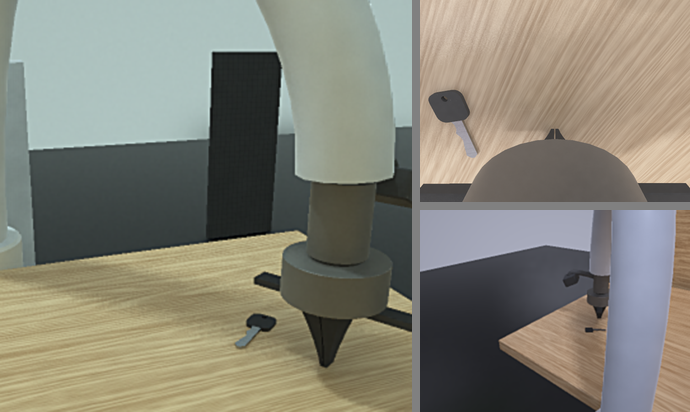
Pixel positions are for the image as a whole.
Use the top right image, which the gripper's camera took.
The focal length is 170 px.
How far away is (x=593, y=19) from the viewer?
0.095 m

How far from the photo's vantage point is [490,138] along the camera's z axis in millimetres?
129

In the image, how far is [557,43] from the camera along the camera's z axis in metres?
0.100

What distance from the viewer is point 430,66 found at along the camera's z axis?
10.5 centimetres

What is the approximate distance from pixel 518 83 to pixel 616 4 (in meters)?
0.072

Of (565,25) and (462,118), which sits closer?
(565,25)

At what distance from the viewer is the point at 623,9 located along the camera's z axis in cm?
9.3

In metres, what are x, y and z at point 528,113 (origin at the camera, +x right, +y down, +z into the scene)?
(-0.018, 0.008, 0.120)

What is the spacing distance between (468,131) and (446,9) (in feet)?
0.258

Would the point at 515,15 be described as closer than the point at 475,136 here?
Yes

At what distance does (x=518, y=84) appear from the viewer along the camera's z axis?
111mm

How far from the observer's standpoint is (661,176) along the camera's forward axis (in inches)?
5.94

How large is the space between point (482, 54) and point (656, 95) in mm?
115

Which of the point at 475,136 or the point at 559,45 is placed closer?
the point at 559,45

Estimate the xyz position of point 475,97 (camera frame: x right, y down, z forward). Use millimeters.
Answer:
(-53, -3, 114)

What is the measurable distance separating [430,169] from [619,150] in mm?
154

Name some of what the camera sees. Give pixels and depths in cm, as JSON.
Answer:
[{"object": "key", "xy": [454, 115], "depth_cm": 11.6}]

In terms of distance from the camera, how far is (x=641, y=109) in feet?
0.397
